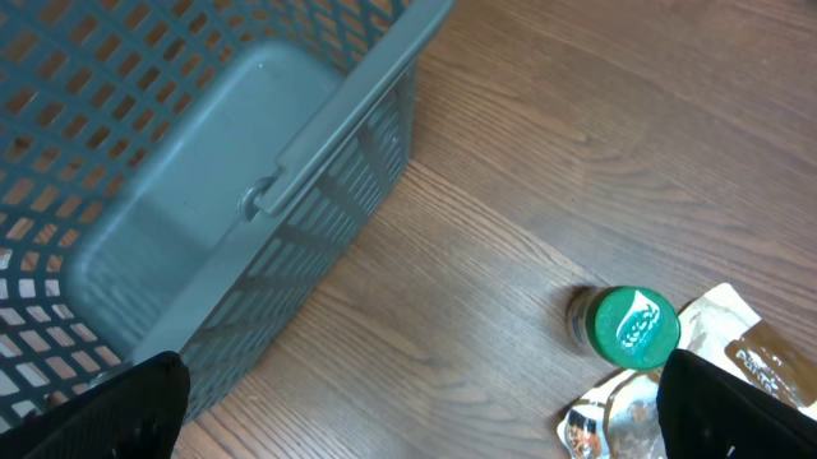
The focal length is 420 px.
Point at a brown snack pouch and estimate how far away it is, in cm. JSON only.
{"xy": [769, 362], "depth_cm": 36.1}
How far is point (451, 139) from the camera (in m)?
0.453
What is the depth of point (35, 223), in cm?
36.0
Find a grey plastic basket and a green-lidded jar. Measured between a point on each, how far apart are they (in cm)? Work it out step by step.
Grey plastic basket: at (192, 165), depth ≈ 43.7 cm
Green-lidded jar: at (632, 328), depth ≈ 32.1 cm
Gap across the image ≈ 42.9 cm
Depth gap = 43.7 - 32.1 = 11.6 cm
Total distance = √(gap across the image² + depth gap²) = √(42.9² + 11.6²) = 44.4 cm
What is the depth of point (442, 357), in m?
0.416
